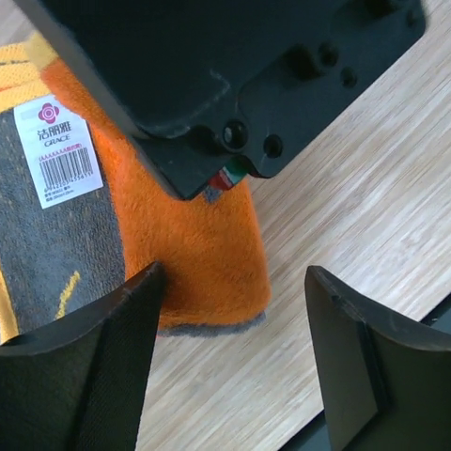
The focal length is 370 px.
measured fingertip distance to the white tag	10.2cm
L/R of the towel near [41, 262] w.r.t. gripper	left
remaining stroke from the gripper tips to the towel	1.4cm
